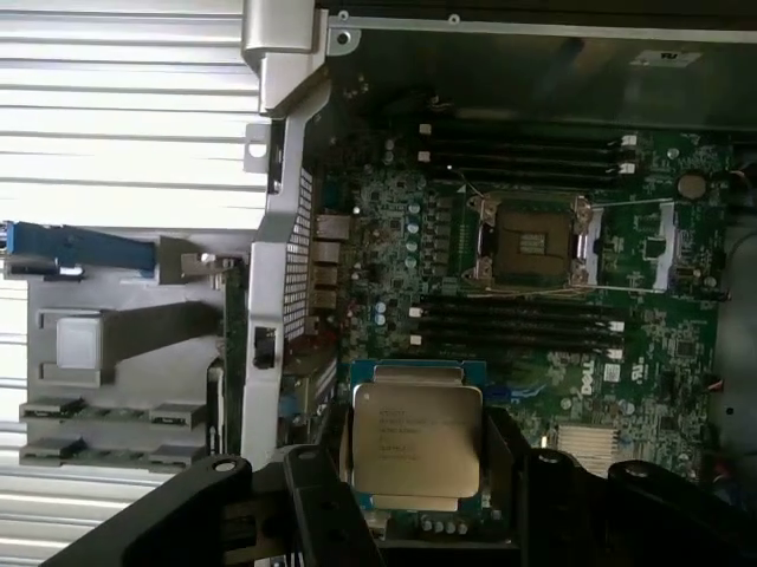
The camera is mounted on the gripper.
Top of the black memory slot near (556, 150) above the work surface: 0.9 inches
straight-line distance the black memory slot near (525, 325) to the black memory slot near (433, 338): 2.8 inches
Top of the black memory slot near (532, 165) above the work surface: 0.7 inches
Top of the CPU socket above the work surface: 0.6 inches
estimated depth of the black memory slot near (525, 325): 14.0 inches
